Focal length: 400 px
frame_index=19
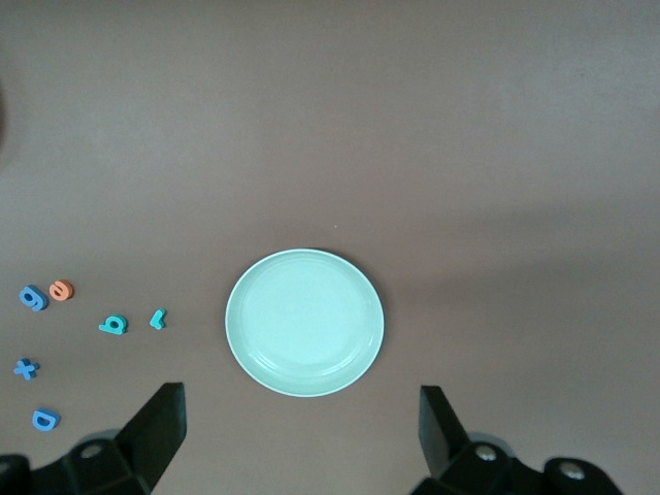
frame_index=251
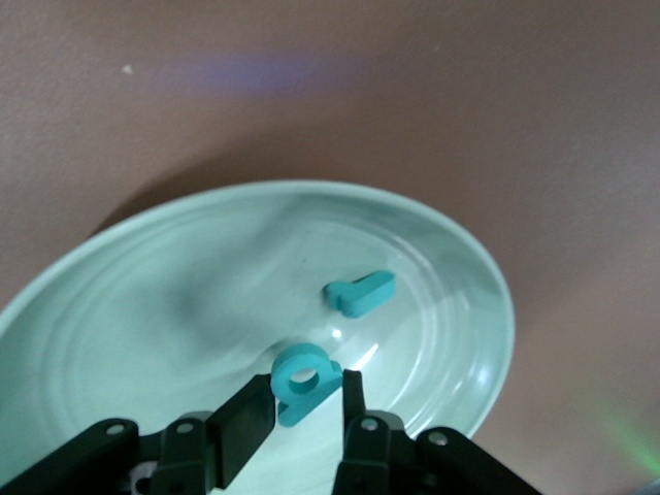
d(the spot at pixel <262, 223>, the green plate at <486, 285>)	8.6 centimeters
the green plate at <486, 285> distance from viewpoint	15.1 centimeters
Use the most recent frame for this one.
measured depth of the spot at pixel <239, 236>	13.4 centimeters
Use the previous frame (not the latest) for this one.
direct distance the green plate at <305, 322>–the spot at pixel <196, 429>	23.2 centimeters
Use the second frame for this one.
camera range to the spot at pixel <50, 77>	10.2 centimeters
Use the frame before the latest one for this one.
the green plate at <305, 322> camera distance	52.1 centimeters
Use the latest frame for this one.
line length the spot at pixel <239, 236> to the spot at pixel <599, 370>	23.9 centimeters
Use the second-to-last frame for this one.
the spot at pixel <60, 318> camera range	53.6 centimeters
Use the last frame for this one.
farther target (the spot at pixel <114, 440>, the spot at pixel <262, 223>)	the spot at pixel <262, 223>
